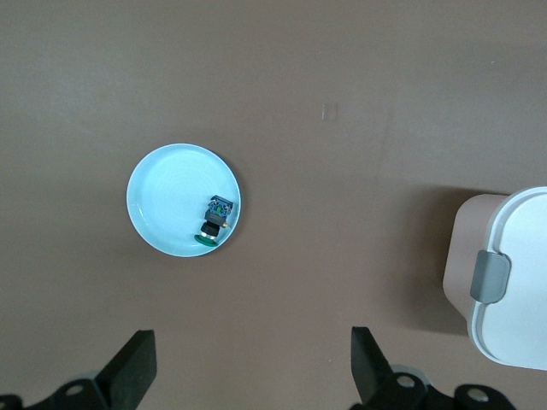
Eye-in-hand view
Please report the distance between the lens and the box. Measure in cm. 41.0 cm from the camera.
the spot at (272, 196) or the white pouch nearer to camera I can't tell, because I don't see any white pouch.
